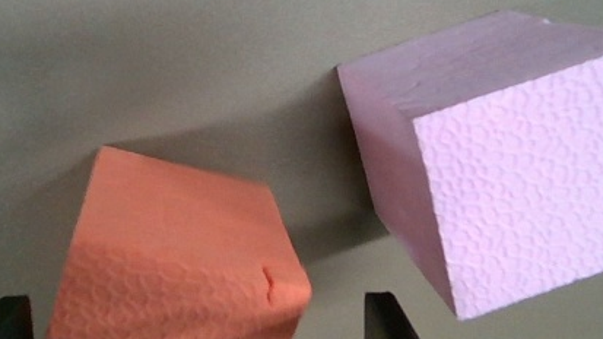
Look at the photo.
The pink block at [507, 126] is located four inches from the end effector's fingertips.
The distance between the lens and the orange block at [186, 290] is five inches.
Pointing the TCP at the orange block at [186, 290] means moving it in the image up.
